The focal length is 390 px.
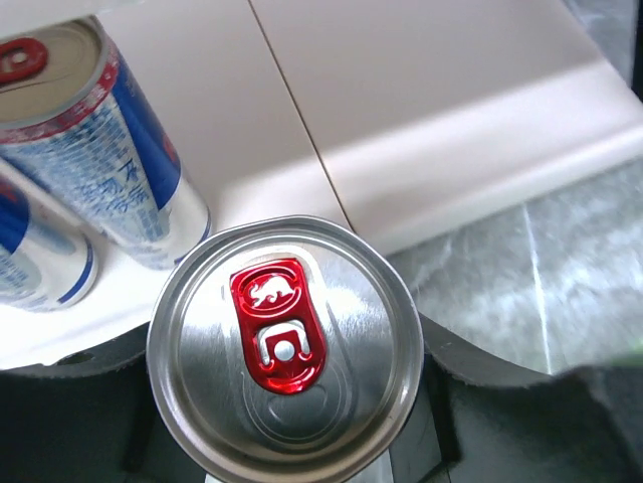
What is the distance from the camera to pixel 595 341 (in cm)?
24.5

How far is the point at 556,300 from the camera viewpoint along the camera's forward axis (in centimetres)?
25.4

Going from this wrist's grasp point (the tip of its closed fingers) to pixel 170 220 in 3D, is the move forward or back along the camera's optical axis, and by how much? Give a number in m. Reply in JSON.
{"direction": "forward", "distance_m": 0.041}

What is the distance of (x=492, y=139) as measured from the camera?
0.26 meters

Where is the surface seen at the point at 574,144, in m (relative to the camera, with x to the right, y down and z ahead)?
(0.171, -0.067, 0.262)

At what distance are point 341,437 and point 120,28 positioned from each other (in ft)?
1.11

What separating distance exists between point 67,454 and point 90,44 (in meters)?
0.12

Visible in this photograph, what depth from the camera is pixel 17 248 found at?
169 mm

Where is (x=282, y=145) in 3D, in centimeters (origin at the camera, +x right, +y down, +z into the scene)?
(-2.5, -6.6, 26.2)

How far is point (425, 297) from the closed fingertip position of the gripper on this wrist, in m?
0.13

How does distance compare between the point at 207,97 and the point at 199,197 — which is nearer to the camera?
the point at 199,197

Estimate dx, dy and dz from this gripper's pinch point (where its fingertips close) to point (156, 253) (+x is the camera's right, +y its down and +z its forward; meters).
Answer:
(-0.081, -0.013, 0.060)

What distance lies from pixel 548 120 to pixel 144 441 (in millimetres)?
300

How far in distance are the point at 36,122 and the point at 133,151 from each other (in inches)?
1.23

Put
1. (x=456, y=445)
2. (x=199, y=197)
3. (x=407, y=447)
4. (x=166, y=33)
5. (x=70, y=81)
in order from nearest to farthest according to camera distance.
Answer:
(x=456, y=445) < (x=407, y=447) < (x=70, y=81) < (x=199, y=197) < (x=166, y=33)

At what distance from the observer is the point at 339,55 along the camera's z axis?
28.9 cm

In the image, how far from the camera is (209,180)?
25.3cm

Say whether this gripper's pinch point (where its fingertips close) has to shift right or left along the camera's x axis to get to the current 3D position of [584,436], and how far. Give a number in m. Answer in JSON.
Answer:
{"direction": "right", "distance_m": 0.031}

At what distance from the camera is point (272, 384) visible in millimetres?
74

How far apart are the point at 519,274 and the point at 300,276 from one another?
0.746 ft

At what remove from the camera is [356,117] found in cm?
27.0

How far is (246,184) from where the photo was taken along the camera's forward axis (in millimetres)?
252

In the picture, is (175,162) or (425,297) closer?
(175,162)

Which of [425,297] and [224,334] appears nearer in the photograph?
[224,334]

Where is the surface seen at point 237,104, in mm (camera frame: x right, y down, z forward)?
(-58, -97, 273)

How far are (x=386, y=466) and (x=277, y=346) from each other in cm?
18.6

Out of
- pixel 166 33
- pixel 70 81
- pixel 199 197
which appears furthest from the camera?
pixel 166 33
